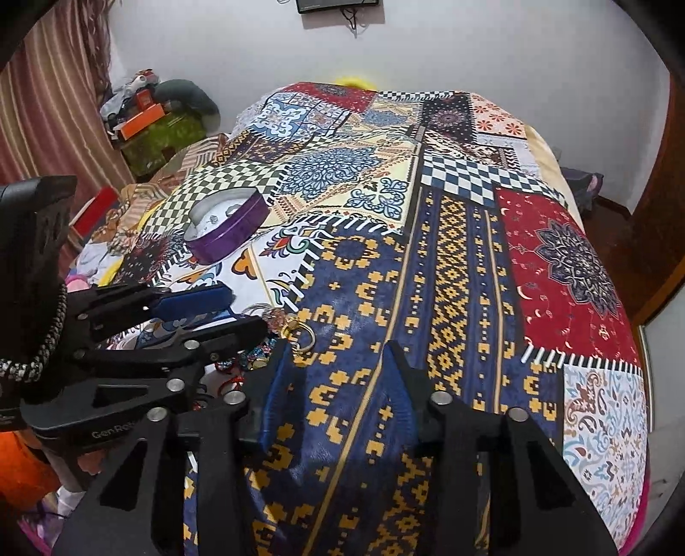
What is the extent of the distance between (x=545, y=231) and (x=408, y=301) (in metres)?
0.179

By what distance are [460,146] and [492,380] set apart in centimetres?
40.9

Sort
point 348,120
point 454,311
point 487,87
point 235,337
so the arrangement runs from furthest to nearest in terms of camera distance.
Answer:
1. point 487,87
2. point 348,120
3. point 454,311
4. point 235,337

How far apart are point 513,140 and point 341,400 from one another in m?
0.634

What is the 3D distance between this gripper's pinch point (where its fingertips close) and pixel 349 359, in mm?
8

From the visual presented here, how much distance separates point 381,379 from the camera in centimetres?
11.7

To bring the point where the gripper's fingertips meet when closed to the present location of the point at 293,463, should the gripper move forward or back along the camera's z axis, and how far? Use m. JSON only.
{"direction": "back", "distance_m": 0.043}

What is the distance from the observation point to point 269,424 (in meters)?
0.071

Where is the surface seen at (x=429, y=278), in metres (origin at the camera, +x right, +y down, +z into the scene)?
(0.063, -0.003, 0.166)

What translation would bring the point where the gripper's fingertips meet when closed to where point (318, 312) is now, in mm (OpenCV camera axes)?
(-10, -18, 28)

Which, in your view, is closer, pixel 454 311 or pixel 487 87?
pixel 454 311

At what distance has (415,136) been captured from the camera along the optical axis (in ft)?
1.224

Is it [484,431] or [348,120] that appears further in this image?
[348,120]

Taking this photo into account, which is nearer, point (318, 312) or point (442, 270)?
point (318, 312)

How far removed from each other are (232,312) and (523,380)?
0.190m

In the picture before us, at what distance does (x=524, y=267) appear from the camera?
6.89 inches

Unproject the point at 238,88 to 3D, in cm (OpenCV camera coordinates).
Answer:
(-57.8, -117.7, 120.5)

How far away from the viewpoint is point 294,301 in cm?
16.7

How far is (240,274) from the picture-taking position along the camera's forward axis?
19.4cm

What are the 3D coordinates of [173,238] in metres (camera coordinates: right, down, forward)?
(-0.209, -0.058, 0.297)

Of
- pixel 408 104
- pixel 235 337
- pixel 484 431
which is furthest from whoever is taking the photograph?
pixel 408 104

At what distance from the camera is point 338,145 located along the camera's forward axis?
0.369 metres

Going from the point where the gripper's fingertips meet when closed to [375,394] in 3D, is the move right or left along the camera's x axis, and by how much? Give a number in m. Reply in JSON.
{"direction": "right", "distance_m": 0.018}

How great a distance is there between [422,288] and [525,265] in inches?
4.16

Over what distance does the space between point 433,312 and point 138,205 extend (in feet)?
3.265

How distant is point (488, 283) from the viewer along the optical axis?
0.167 metres

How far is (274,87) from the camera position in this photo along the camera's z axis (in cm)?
118.9
